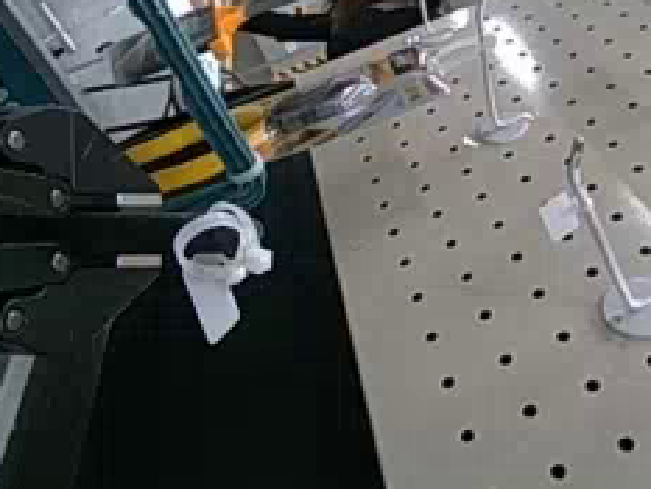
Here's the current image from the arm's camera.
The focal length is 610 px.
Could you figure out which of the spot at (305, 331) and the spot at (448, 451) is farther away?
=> It would be the spot at (305, 331).
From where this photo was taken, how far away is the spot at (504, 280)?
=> Approximately 31 cm.
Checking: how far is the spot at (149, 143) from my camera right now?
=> Around 39 cm.
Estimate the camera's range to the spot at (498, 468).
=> It's about 24 cm away.
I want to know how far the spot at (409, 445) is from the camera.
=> Looks like 27 cm.
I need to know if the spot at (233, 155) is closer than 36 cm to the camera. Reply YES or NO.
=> YES
